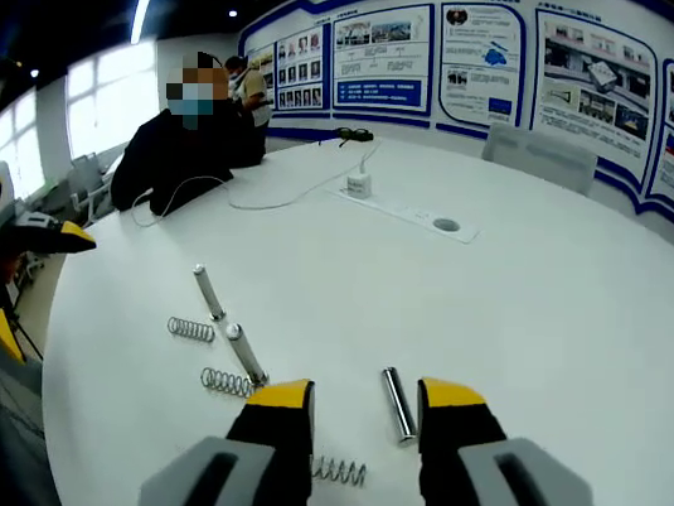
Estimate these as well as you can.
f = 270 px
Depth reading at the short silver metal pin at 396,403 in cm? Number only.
15.4
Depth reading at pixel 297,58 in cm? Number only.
265.2
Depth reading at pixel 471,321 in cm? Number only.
21.6
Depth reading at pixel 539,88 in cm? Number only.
115.3
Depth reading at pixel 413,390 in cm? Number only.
16.6
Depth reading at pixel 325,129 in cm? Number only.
289.3
